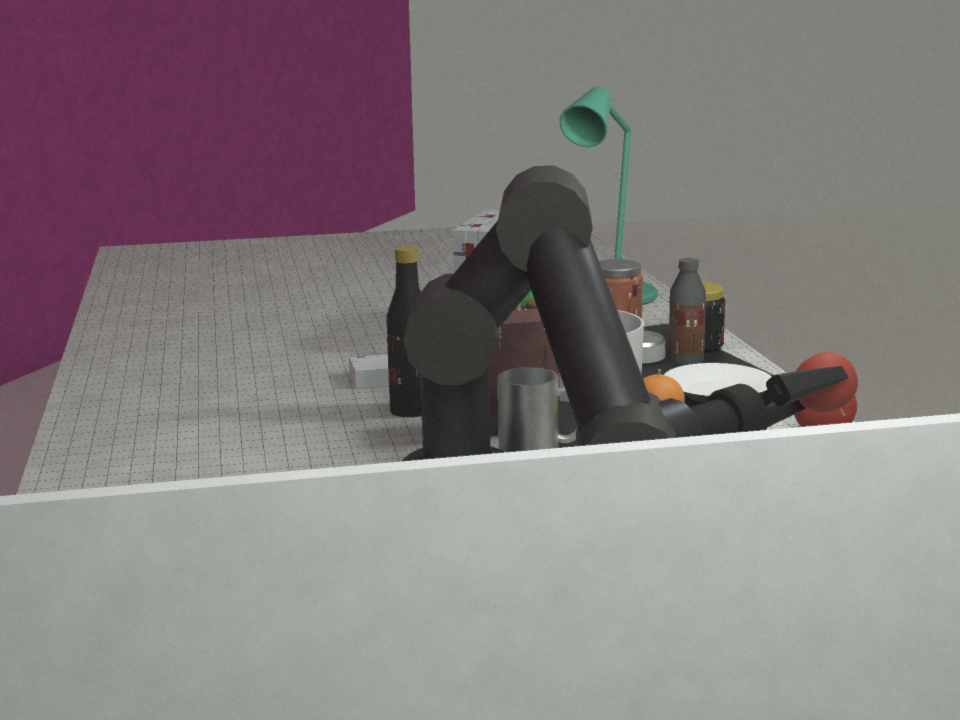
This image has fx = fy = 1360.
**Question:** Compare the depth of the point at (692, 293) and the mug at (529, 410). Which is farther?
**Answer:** The point at (692, 293).

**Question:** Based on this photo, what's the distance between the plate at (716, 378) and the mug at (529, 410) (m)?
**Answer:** 0.4 m.

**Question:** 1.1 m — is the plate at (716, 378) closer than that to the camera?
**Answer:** Nope.

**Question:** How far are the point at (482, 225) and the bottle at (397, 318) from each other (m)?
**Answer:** 0.3 m.

